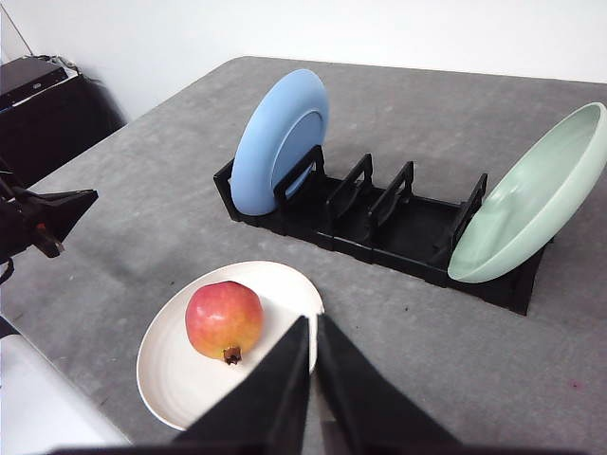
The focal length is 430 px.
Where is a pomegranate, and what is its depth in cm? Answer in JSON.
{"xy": [224, 312], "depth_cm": 41.2}
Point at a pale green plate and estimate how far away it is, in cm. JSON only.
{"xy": [551, 180], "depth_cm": 43.1}
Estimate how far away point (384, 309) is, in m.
0.458
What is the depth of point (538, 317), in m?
0.415
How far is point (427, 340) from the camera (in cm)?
42.1
